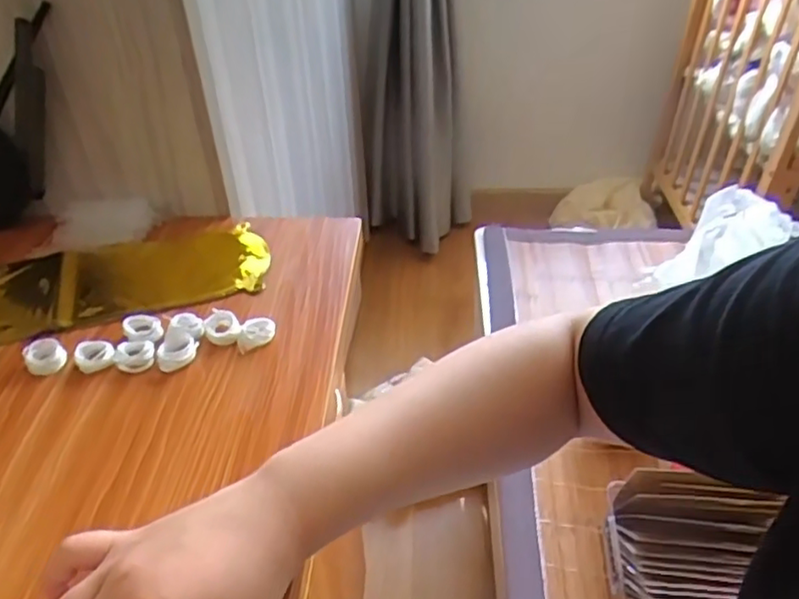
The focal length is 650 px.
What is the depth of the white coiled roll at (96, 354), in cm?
50.4
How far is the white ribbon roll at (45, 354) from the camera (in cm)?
50.3
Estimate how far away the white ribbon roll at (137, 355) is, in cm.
50.7
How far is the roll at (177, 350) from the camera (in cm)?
50.8
